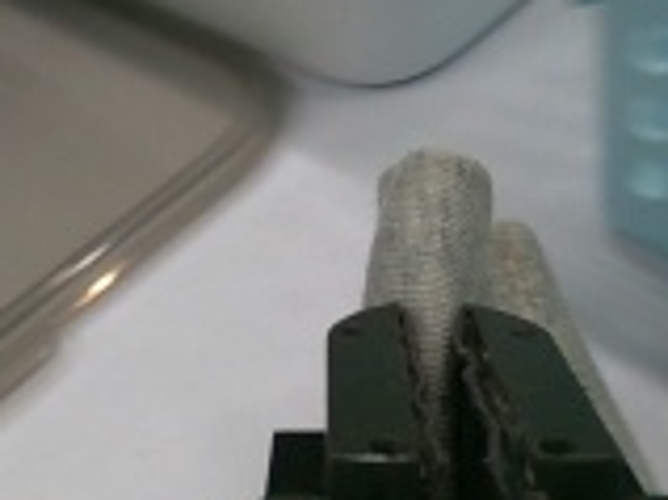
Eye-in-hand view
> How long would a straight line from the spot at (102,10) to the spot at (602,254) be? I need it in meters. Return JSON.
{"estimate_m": 0.19}
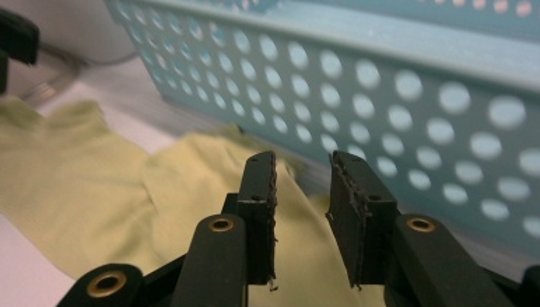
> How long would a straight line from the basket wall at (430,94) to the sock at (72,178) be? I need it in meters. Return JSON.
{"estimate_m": 0.19}
